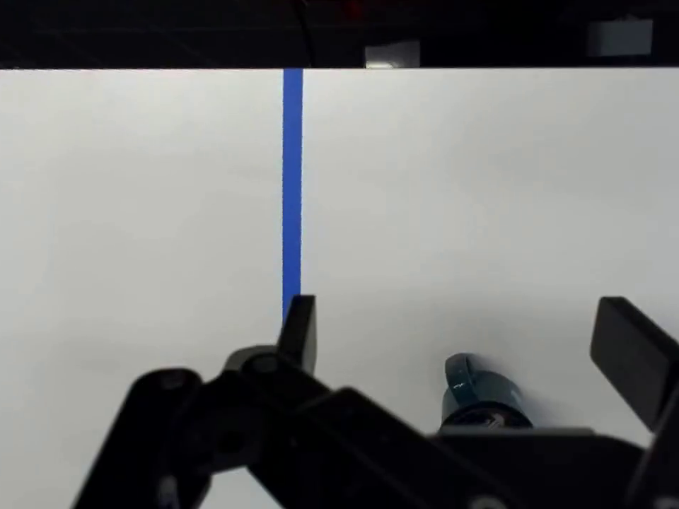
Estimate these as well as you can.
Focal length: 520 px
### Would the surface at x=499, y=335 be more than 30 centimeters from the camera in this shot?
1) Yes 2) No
1) Yes

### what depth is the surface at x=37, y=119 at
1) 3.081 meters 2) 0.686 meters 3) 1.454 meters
2) 0.686 meters

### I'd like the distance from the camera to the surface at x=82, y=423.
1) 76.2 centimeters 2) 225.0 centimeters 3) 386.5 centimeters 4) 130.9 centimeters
1) 76.2 centimeters

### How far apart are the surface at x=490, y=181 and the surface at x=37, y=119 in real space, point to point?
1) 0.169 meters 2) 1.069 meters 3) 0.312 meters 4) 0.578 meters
4) 0.578 meters

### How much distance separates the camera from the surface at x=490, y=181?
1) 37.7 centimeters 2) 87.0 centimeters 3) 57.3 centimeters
3) 57.3 centimeters

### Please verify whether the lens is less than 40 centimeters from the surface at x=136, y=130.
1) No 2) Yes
1) No

